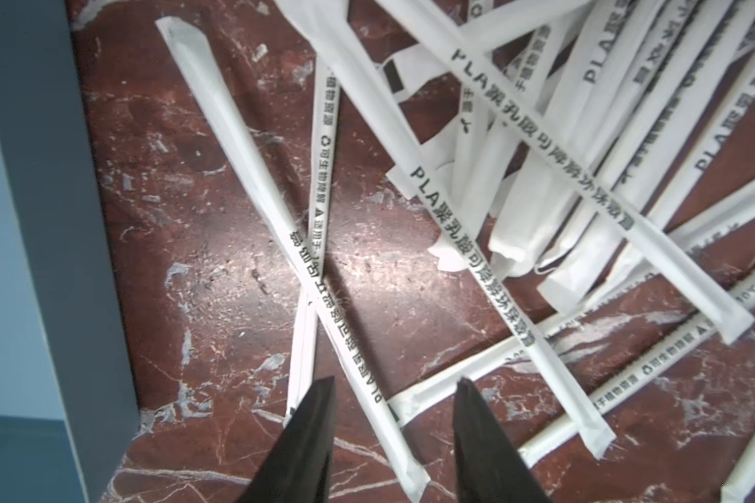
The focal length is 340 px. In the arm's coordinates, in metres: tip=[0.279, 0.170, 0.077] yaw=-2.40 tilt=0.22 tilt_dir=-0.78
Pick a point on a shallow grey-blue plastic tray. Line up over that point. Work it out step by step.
Shallow grey-blue plastic tray: at (17, 166)
Where the gripper would land: (394, 280)
Error right in the picture ~ -0.129 m
Error up in the picture ~ 0.055 m
Picture right, in the arm's axes = (cos(yaw), sin(yaw)) = (cos(-2.40), sin(-2.40)) = (-0.737, -0.675)
Picture up, in the arm's axes = (-sin(yaw), cos(yaw)) = (0.675, -0.737)
Move = error right * picture right + error up * picture up = -0.129 * (-0.737, -0.675) + 0.055 * (0.675, -0.737) = (0.132, 0.047) m
Target = tip + move = (0.279, 0.170) + (0.132, 0.047) = (0.411, 0.217) m
Distance to move = sqrt(0.132**2 + 0.047**2) = 0.140 m
Lined up before moving (within 0.02 m)? 0.140 >= 0.02, so no
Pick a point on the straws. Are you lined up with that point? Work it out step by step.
Straws: at (506, 110)
Where the gripper would land: (394, 280)
Error right in the picture ~ 0.039 m
Error up in the picture ~ 0.073 m
Picture right, in the arm's axes = (cos(yaw), sin(yaw)) = (cos(-2.40), sin(-2.40)) = (-0.737, -0.675)
Picture up, in the arm's axes = (-sin(yaw), cos(yaw)) = (0.675, -0.737)
Move = error right * picture right + error up * picture up = 0.039 * (-0.737, -0.675) + 0.073 * (0.675, -0.737) = (0.021, -0.080) m
Target = tip + move = (0.279, 0.170) + (0.021, -0.080) = (0.300, 0.090) m
Distance to move = sqrt(0.021**2 + (-0.080)**2) = 0.083 m
Lined up (within 0.02 m)? 0.083 >= 0.02, so no
